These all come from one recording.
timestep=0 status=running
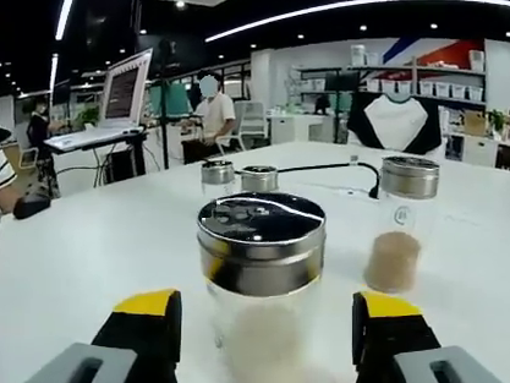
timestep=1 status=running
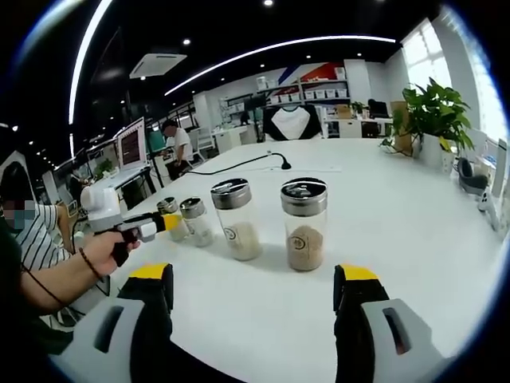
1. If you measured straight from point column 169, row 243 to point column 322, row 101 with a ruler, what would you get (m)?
The estimated distance from point column 322, row 101 to point column 169, row 243 is 5.00 m.
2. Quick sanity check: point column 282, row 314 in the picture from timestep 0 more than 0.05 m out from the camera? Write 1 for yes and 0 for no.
1
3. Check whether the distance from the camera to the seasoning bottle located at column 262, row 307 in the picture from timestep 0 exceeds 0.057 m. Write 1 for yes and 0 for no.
1
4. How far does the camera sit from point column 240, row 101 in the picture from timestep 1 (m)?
Point column 240, row 101 in the picture from timestep 1 is at a depth of 5.23 m.
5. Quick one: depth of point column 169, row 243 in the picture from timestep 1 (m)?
The distance between the camera and point column 169, row 243 in the picture from timestep 1 comes out to 0.33 m.
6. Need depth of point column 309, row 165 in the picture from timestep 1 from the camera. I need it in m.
Point column 309, row 165 in the picture from timestep 1 appears at a camera distance of 0.60 m.
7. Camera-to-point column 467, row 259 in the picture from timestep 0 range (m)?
Seen from the camera, point column 467, row 259 in the picture from timestep 0 lies at a depth of 0.23 m.
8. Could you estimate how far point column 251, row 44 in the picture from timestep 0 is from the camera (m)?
The camera is separated from point column 251, row 44 in the picture from timestep 0 by 5.80 m.
